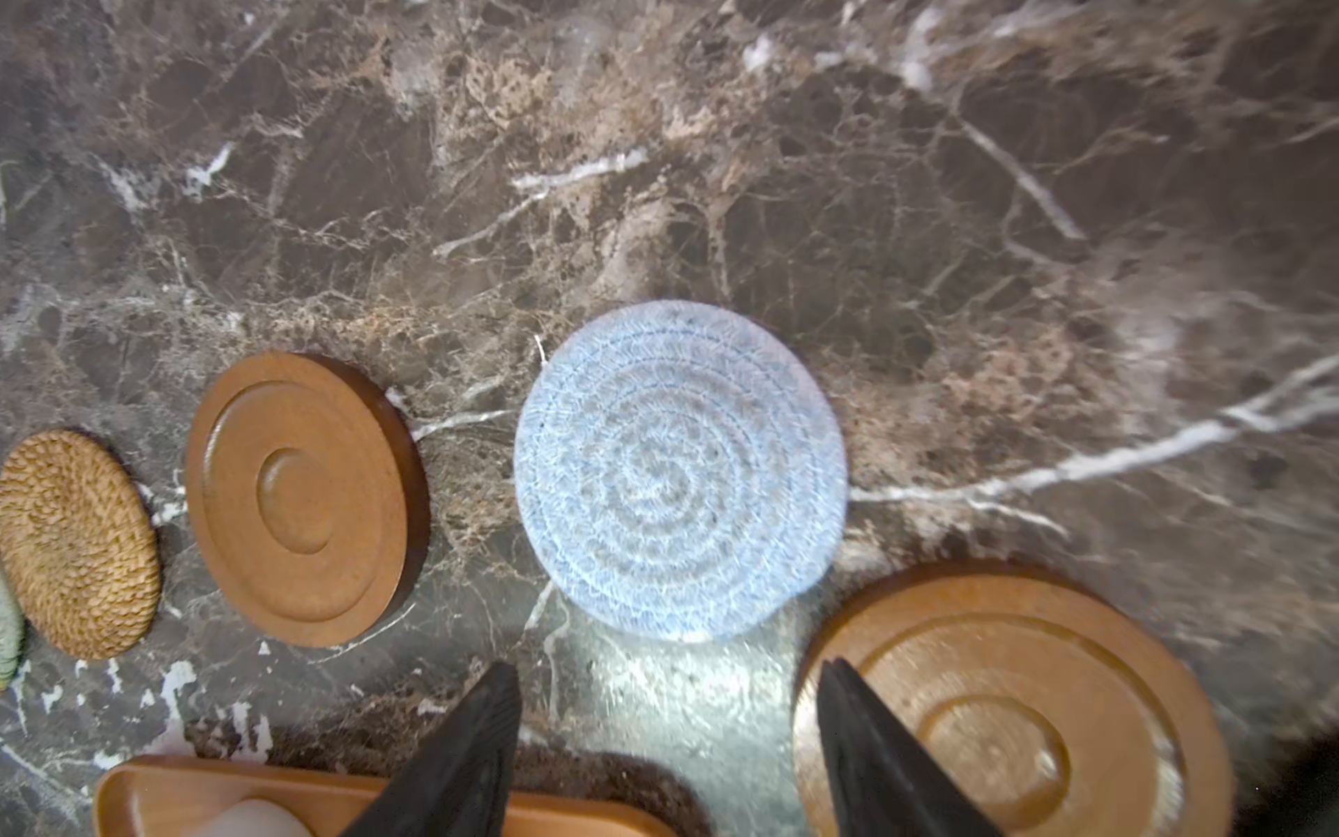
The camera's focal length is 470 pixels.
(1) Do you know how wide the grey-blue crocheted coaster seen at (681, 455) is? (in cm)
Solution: 10.6
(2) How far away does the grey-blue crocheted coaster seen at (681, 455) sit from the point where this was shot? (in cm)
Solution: 14.9
